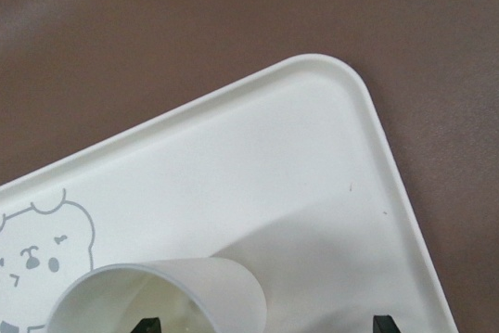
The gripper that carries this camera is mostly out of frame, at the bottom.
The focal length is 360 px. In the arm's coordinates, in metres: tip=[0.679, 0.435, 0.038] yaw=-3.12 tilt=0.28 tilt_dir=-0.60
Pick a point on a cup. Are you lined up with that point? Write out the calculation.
Cup: at (207, 300)
Where the gripper would land: (267, 322)
Error right in the image: about -0.012 m
Error up in the image: about 0.018 m
Image right, in the arm's axes = (cos(yaw), sin(yaw)) = (cos(-3.12), sin(-3.12)) = (-1.000, -0.022)
Image up, in the arm's axes = (-sin(yaw), cos(yaw)) = (0.022, -1.000)
Move = error right * image right + error up * image up = -0.012 * (-1.000, -0.022) + 0.018 * (0.022, -1.000) = (0.012, -0.018) m
Target = tip + move = (0.679, 0.435) + (0.012, -0.018) = (0.691, 0.417) m
Length of the move = sqrt(0.012^2 + (-0.018)^2) = 0.022 m
Lined up (within 0.02 m)? 0.022 >= 0.02, so no
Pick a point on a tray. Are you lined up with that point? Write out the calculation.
Tray: at (271, 175)
Where the gripper would land: (267, 322)
Error right in the image: about -0.006 m
Error up in the image: about 0.071 m
Image right, in the arm's axes = (cos(yaw), sin(yaw)) = (cos(-3.12), sin(-3.12)) = (-1.000, -0.022)
Image up, in the arm's axes = (-sin(yaw), cos(yaw)) = (0.022, -1.000)
Move = error right * image right + error up * image up = -0.006 * (-1.000, -0.022) + 0.071 * (0.022, -1.000) = (0.008, -0.071) m
Target = tip + move = (0.679, 0.435) + (0.008, -0.071) = (0.687, 0.364) m
Length of the move = sqrt(0.008^2 + (-0.071)^2) = 0.071 m
Lined up (within 0.02 m)? 0.071 >= 0.02, so no
